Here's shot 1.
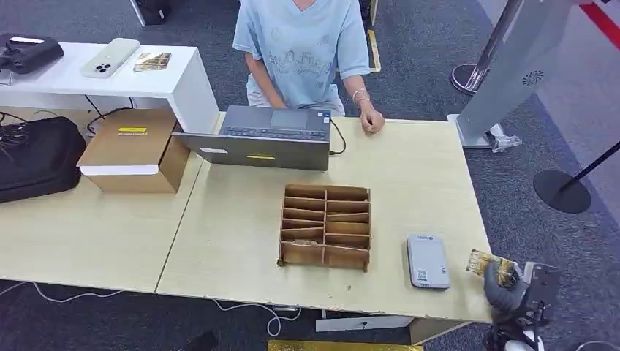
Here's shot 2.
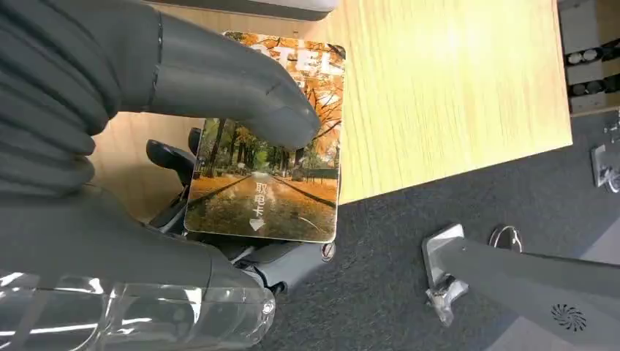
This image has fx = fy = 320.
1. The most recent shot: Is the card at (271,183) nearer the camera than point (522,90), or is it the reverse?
the card at (271,183)
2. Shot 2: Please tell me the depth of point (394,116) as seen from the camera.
243 millimeters
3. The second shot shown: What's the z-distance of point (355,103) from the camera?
219 millimeters
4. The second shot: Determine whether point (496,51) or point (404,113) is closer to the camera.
point (404,113)
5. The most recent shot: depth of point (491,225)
1704 millimeters
